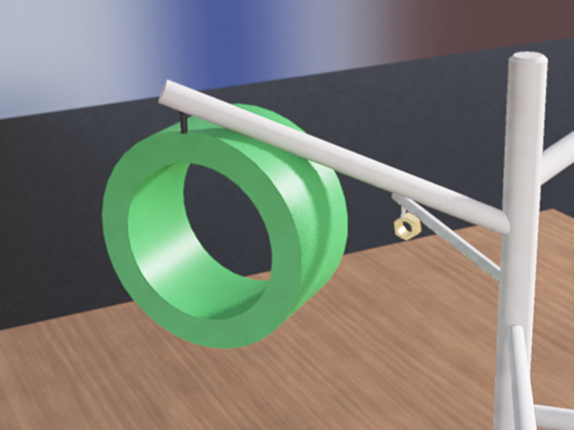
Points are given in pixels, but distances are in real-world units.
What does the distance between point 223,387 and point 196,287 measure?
1.438 feet

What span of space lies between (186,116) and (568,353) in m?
0.624

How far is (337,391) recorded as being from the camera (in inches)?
36.67

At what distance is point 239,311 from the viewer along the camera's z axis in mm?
496

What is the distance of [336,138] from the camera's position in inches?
171.60

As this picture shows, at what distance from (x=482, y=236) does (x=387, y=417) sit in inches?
16.51

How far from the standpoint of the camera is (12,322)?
112.63 inches

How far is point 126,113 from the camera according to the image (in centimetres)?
482.6

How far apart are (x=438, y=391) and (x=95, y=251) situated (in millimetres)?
2493

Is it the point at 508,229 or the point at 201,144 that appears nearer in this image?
the point at 201,144

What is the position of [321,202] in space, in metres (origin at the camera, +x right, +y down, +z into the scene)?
(0.015, -0.005, 0.479)

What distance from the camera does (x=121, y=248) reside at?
507mm

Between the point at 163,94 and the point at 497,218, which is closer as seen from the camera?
the point at 163,94

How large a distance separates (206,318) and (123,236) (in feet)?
0.181

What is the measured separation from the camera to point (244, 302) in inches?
20.04

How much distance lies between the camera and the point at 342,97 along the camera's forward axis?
4.973 meters

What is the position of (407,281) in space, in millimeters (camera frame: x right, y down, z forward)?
(128, 71, 1142)

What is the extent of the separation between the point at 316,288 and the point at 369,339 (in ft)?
1.748

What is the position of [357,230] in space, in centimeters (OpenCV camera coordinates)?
(22.3, 5.0, 340.5)

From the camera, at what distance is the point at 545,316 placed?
3.459 ft
